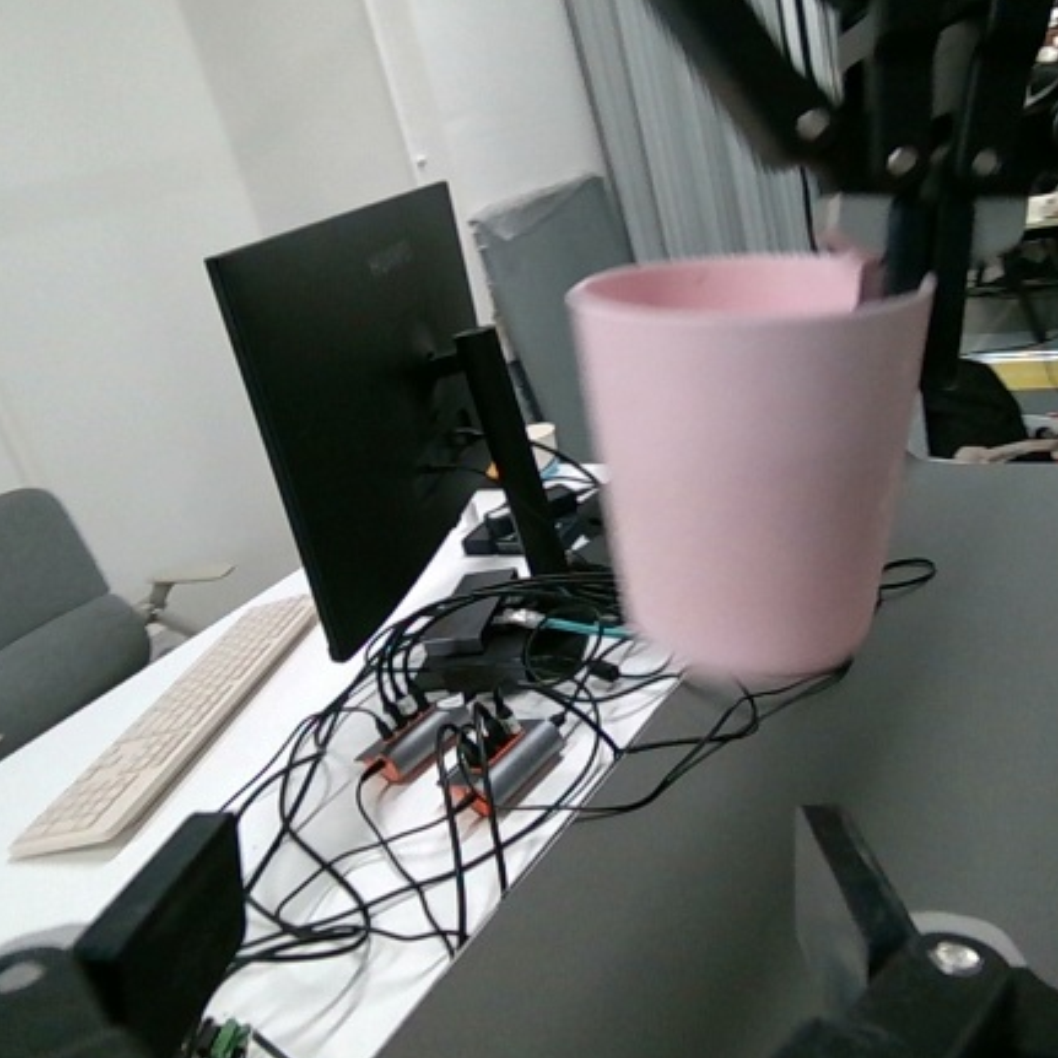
viewer distance to the cup at (752, 386): 22 cm
true width of the cup at (752, 386): 8 cm
